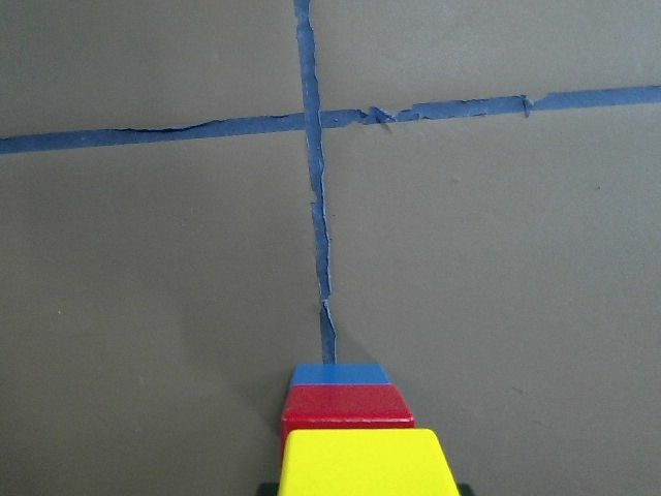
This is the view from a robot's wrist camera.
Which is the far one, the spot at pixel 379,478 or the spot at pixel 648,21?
The spot at pixel 648,21
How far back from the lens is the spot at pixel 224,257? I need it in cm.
28.1 centimeters
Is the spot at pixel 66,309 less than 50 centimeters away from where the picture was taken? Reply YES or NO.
YES
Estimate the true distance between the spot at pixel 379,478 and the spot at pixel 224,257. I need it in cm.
17.5 centimeters
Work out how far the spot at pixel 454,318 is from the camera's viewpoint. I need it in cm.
28.0 centimeters
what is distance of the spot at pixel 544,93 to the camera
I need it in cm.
28.4 centimeters
